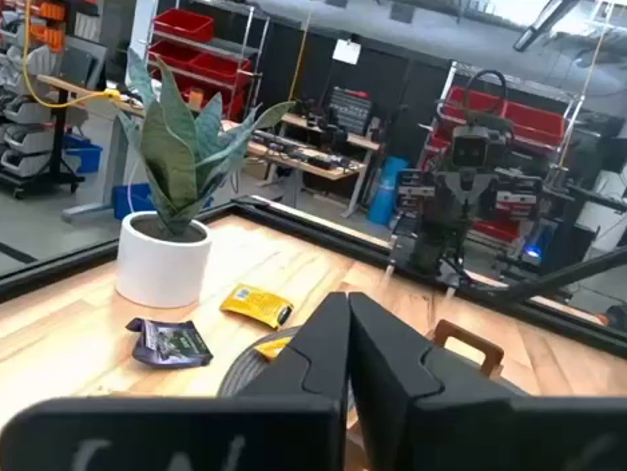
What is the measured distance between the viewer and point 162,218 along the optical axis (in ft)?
1.48

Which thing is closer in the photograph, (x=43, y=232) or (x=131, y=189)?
(x=43, y=232)

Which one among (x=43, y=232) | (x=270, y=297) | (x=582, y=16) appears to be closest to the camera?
(x=270, y=297)

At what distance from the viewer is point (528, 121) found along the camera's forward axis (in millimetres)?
4201

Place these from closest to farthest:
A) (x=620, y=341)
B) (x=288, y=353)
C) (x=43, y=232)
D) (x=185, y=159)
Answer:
1. (x=288, y=353)
2. (x=185, y=159)
3. (x=620, y=341)
4. (x=43, y=232)

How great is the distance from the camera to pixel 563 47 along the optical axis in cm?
435.5

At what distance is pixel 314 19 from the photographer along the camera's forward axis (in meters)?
4.72

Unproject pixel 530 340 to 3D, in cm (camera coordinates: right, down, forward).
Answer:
(32.5, 15.8, 64.8)

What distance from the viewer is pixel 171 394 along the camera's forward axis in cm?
33.9

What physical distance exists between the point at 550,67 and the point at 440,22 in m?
1.20

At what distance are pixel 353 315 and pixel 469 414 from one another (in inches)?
1.82

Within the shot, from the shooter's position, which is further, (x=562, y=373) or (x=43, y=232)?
(x=43, y=232)

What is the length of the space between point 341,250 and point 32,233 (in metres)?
2.24

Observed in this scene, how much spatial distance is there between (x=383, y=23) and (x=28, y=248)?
401.4cm

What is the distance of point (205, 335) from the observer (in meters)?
0.43

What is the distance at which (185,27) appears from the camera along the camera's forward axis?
486.3cm

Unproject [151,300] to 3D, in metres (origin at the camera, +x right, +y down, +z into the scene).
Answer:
(-0.167, 0.067, 0.444)

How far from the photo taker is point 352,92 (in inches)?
182.01

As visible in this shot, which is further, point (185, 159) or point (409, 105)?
point (409, 105)

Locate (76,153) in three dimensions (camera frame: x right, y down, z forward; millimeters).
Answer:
(-1761, -610, 3187)

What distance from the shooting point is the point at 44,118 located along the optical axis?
2.68 m

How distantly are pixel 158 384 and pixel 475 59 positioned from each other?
4946 mm

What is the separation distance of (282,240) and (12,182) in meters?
2.69
